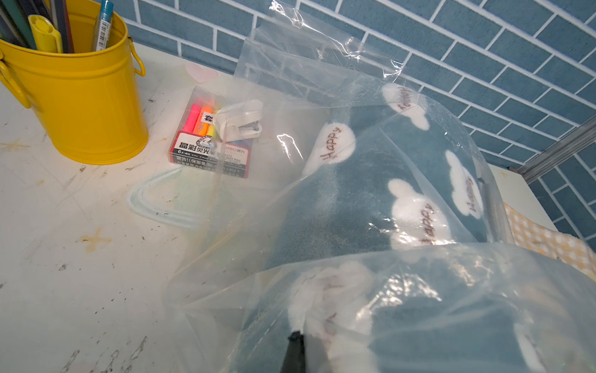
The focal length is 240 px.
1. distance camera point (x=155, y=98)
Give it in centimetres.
roughly 36.9 centimetres
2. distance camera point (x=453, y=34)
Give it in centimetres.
roughly 41.6 centimetres
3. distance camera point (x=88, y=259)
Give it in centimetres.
roughly 22.4 centimetres
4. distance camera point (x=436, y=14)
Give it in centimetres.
roughly 39.7 centimetres
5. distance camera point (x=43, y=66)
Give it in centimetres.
roughly 20.4 centimetres
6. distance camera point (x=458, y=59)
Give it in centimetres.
roughly 44.4 centimetres
